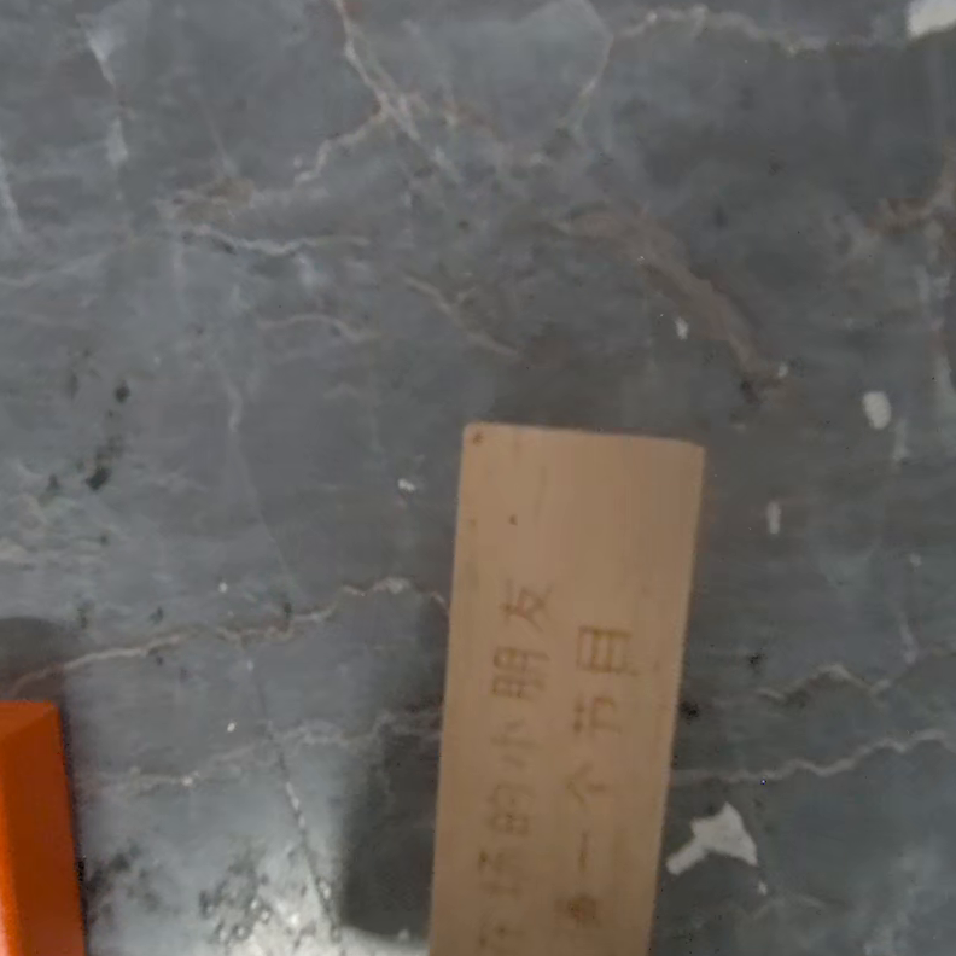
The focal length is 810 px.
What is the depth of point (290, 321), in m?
0.096
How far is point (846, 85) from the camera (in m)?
0.087
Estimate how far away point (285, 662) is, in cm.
10.3
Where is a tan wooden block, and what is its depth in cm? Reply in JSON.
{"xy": [572, 505], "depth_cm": 8.2}
